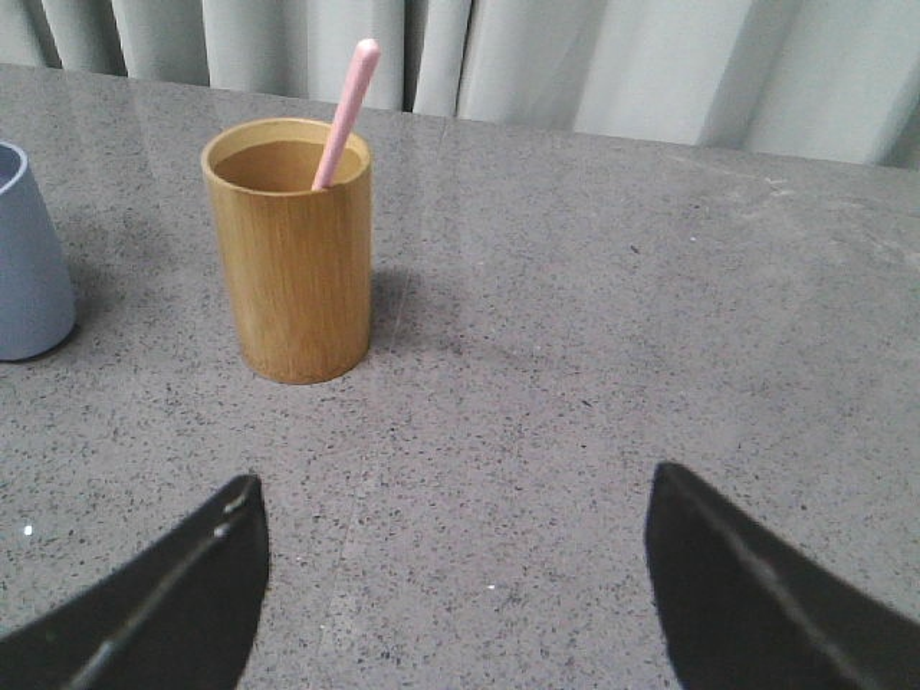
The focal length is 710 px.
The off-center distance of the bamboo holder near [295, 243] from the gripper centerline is 8.2 cm to the left.
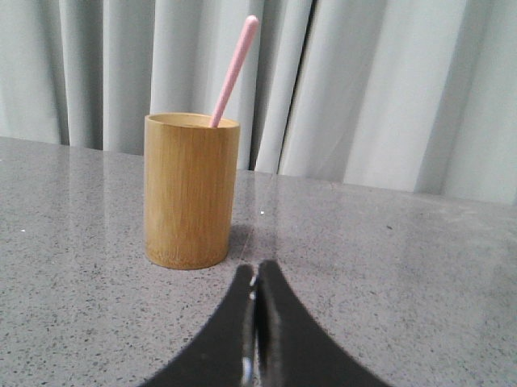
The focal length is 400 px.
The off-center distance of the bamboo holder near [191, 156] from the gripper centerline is 5.6 cm to the left.
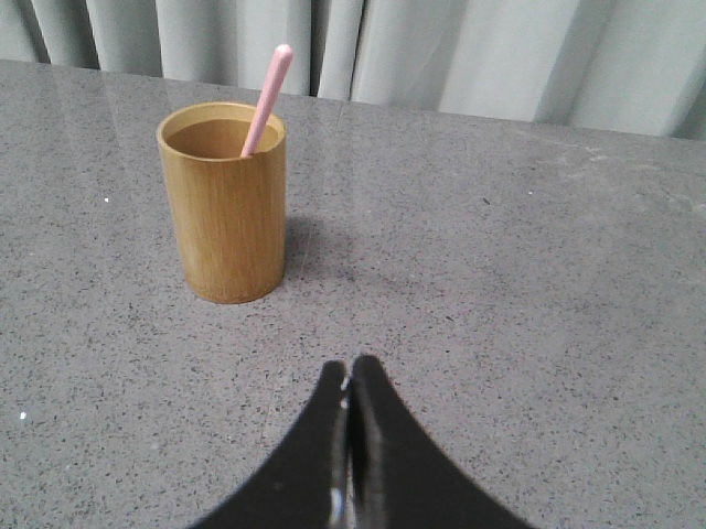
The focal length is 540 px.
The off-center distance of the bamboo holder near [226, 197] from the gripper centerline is 8.3 cm to the left.
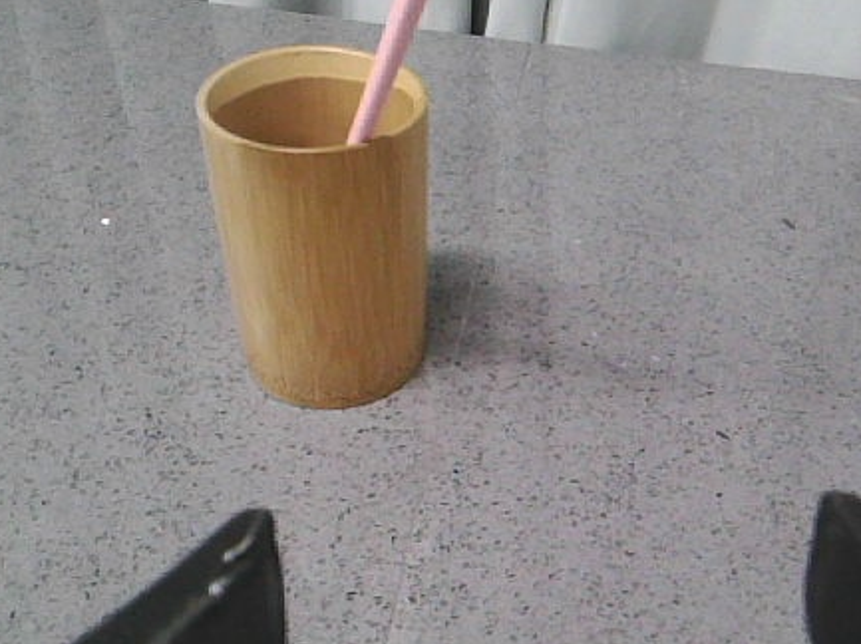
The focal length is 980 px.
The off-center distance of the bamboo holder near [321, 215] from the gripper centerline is 8.3 cm to the left.
